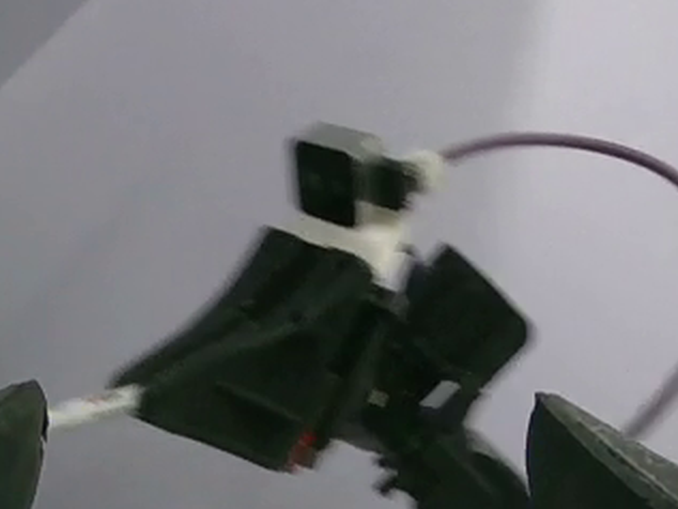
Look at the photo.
Input: the depth at the surface at (54, 426)? I need it in centimeters. No need to be exact. Spell it out.
Output: Twenty-seven centimetres.
Input: Checking: how far is the surface at (371, 473) from the surface at (409, 146)? I need it in centimeters. No need to be exact. Spell it out.
Output: Thirty-three centimetres.
Input: what's the gap in depth from the surface at (371, 144) to the surface at (71, 63)
I need it in centimeters. No need to be exact. Spell it out.
Output: Fifty-two centimetres.
Input: What's the depth of the surface at (371, 473) in this frame? I need it in centimeters. No need to be exact. Spell it out.
Output: Seventy-nine centimetres.
